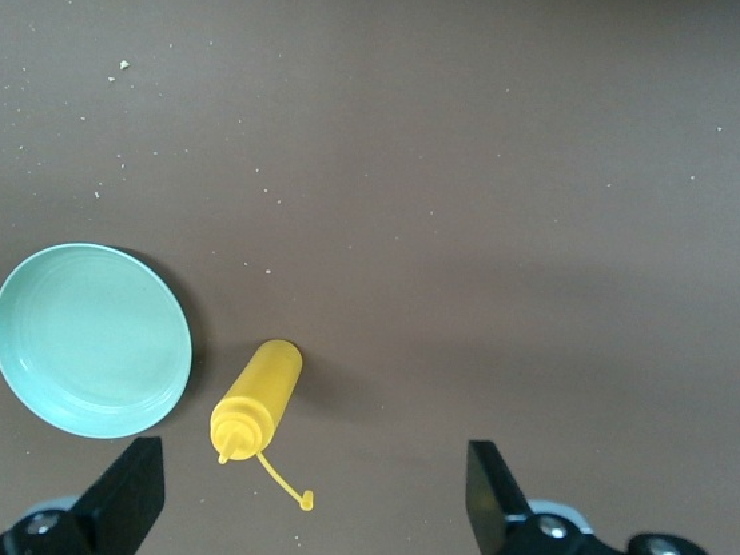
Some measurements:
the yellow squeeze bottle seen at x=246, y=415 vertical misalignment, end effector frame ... down: 7cm
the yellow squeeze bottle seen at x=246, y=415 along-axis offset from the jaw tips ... 20cm
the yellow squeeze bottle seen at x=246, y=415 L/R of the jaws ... left
